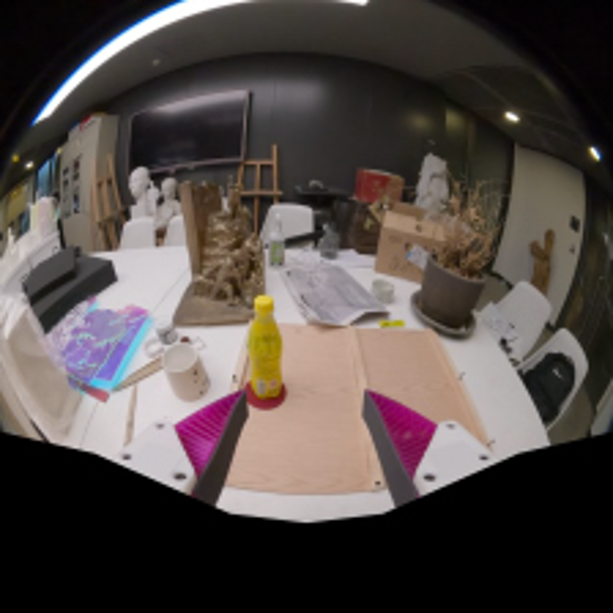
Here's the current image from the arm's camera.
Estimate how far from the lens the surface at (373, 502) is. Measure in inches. 11.4 in
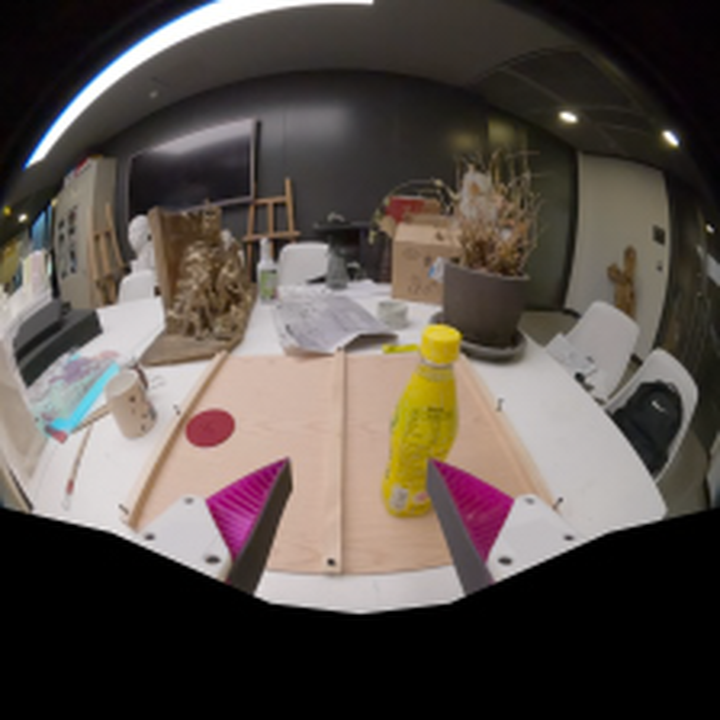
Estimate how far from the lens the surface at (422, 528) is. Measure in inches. 10.9 in
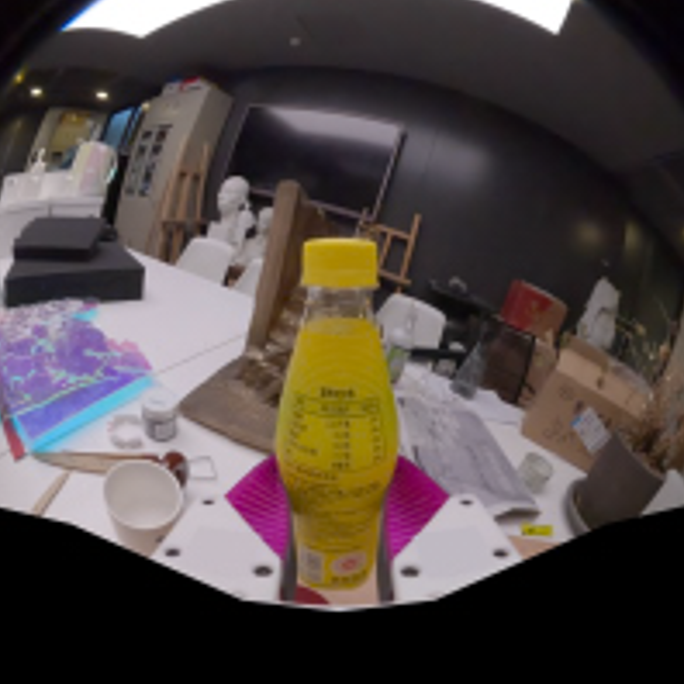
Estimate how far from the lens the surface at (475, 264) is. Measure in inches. 85.5 in
